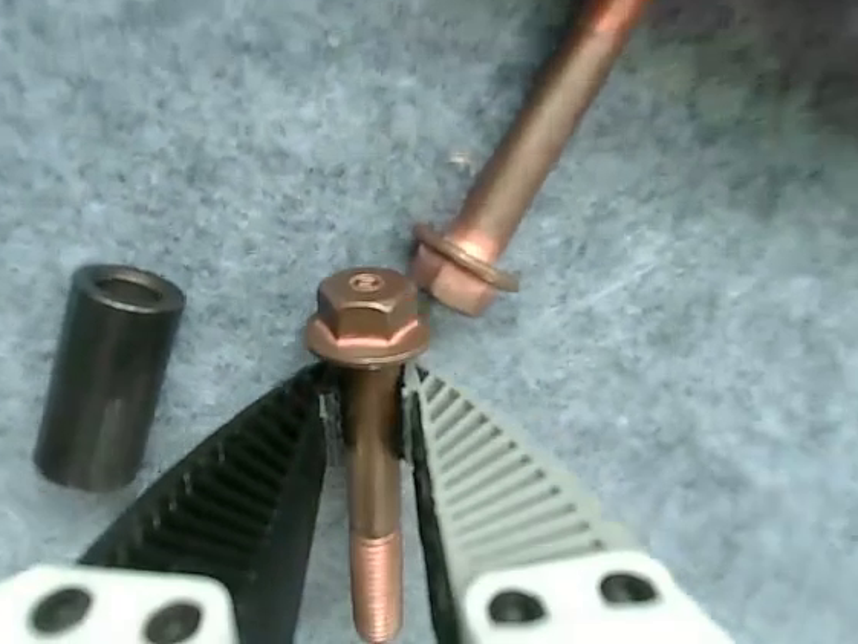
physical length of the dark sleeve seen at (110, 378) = 3.7 cm
